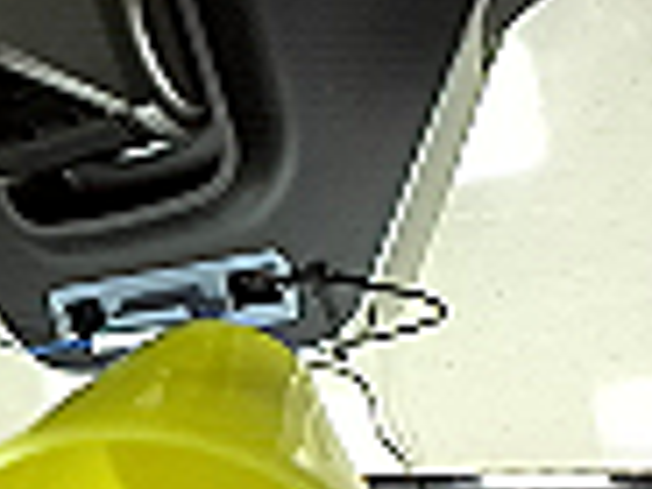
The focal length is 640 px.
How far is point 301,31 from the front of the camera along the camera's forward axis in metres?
0.404

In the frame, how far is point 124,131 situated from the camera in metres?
0.381

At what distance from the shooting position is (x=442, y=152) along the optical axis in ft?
1.494

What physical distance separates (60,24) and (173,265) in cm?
20.7

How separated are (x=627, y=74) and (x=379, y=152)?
370 mm

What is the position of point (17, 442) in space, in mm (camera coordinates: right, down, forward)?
(-51, 33, 102)

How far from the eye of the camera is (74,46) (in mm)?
319

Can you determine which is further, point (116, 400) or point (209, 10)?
point (209, 10)

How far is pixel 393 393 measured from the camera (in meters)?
0.838

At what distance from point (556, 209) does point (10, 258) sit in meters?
0.547

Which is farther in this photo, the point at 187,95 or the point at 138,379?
the point at 187,95

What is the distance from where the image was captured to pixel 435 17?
1.263 feet

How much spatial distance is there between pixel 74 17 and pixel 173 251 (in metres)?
0.193

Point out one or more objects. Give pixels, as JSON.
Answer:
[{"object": "yellow bowl", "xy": [166, 471]}]

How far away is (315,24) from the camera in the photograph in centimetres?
40.1

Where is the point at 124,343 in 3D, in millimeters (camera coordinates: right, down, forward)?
(-155, 77, 479)

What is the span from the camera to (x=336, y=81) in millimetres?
405

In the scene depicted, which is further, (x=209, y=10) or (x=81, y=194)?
(x=81, y=194)
